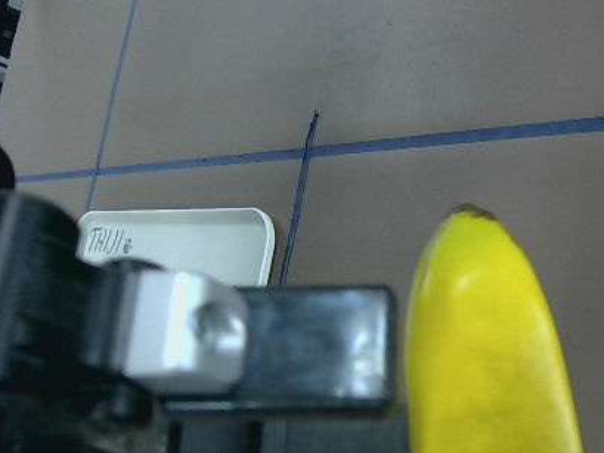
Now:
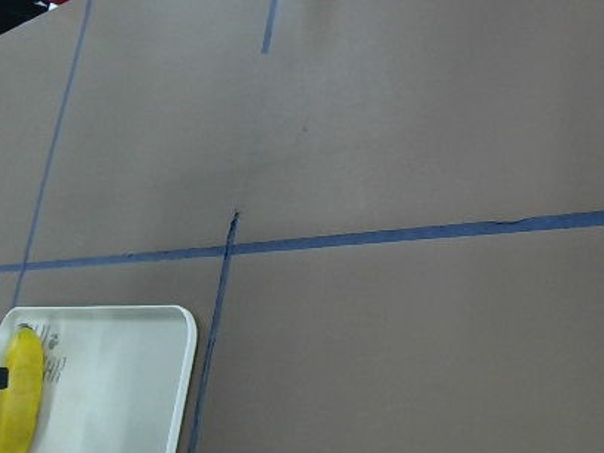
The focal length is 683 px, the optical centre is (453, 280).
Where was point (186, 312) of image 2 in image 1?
[265, 215]
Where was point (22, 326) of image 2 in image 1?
[96, 231]
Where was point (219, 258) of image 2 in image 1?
[298, 161]
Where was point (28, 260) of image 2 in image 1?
[100, 166]
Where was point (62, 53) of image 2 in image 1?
out of view
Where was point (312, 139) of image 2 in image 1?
[398, 34]
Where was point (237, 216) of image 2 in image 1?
[316, 116]
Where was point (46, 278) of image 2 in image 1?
[118, 183]
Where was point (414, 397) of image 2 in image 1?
hidden
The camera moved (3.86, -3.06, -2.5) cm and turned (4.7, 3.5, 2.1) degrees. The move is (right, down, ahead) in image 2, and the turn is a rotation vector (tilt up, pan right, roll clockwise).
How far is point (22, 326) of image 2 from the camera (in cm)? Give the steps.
Match in image 1: (96, 231)
Lens distortion: small
Corrected for the turn = (96, 231) rotated by (-4.7, -3.5, -2.1) degrees = (41, 301)
Parallax in y = 301 - 326 = -25 px
Pixels from centre = 301 - 280 = 21 px
Depth = (focal length · move down - pixels from centre · move ahead) / parallax = (683 · (-3.06) - 21 · (-2.5)) / (-25) = (-2089.98 - (-52.5)) / (-25) = -2037.48 / (-25) = 81.5 cm
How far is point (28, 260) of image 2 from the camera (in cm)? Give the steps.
Match in image 1: (100, 166)
Lens distortion: small
Corrected for the turn = (100, 166) rotated by (-4.7, -3.5, -2.1) degrees = (46, 234)
Parallax in y = 234 - 260 = -26 px
Pixels from centre = 234 - 280 = -46 px
Depth = (focal length · move down - pixels from centre · move ahead) / parallax = (683 · (-3.06) - (-46) · (-2.5)) / (-26) = (-2089.98 - 115) / (-26) = -2204.98 / (-26) = 84.8 cm
